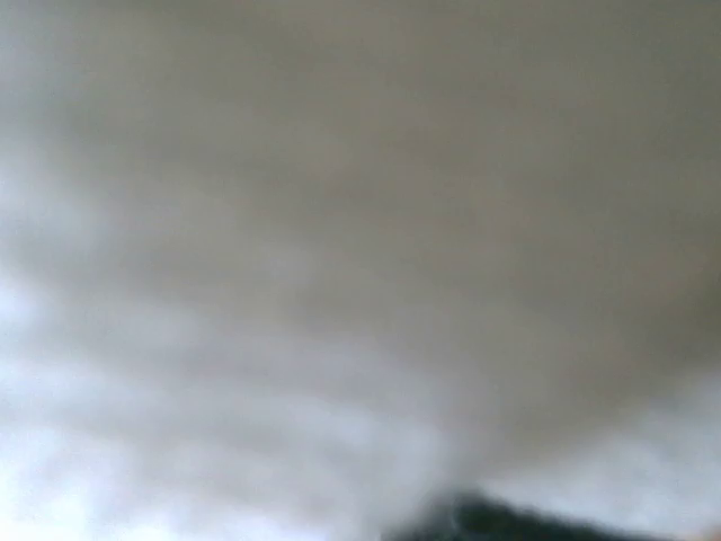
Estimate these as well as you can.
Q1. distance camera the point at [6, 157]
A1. 14 millimeters

